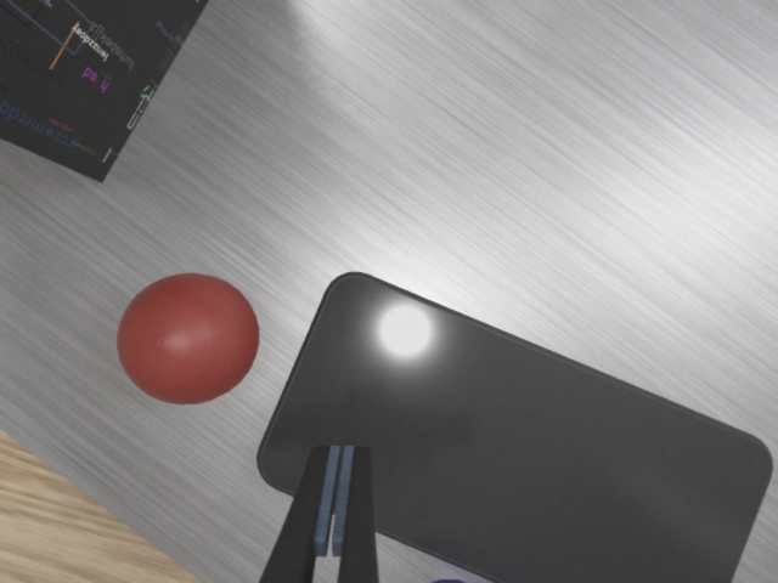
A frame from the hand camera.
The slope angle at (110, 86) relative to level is 90 deg.
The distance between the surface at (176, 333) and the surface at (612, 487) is 13.3 cm.
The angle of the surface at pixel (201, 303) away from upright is 46 deg.
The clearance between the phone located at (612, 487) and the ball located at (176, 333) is 1.2 cm.
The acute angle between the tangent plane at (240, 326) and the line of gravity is 25 deg.
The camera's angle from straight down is 2 deg.
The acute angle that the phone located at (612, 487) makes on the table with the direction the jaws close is 22 deg.
